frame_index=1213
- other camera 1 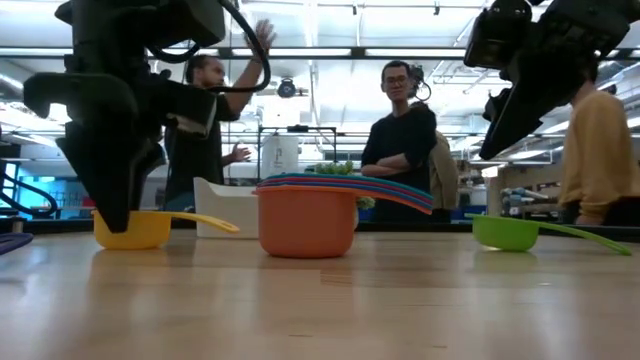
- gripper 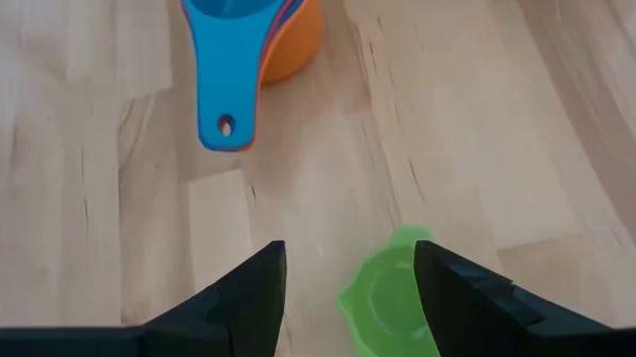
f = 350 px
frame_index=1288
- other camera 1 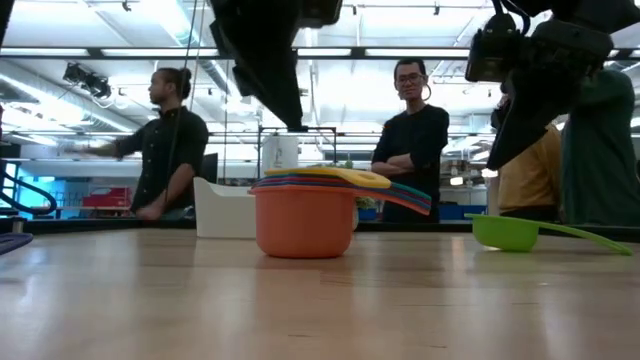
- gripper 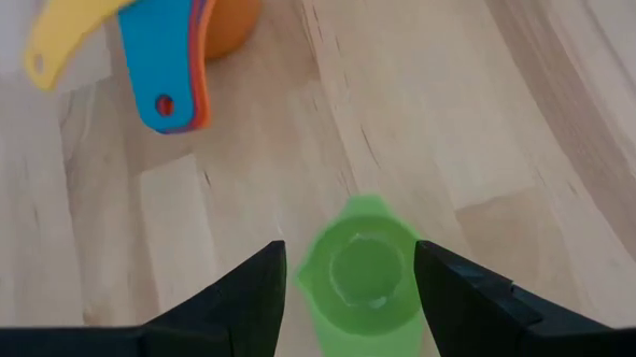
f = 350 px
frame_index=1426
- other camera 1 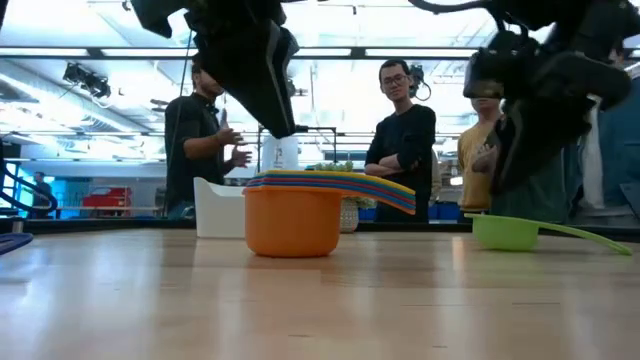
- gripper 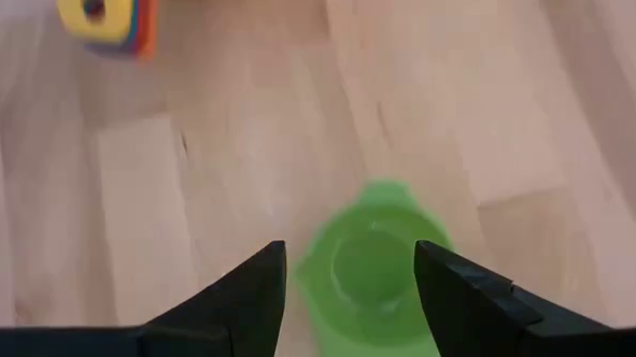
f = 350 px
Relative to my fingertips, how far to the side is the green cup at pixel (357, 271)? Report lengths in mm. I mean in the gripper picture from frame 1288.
Right by 7 mm.
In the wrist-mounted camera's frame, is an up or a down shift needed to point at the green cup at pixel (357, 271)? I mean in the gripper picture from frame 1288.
Down.
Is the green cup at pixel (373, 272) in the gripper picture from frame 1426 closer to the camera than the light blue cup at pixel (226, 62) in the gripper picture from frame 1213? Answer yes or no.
Yes.
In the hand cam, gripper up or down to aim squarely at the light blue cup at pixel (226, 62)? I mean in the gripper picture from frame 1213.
Up.
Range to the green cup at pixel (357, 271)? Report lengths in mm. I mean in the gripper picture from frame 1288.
175 mm.
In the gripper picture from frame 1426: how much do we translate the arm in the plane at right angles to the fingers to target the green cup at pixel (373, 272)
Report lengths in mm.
Right by 11 mm; down by 27 mm.
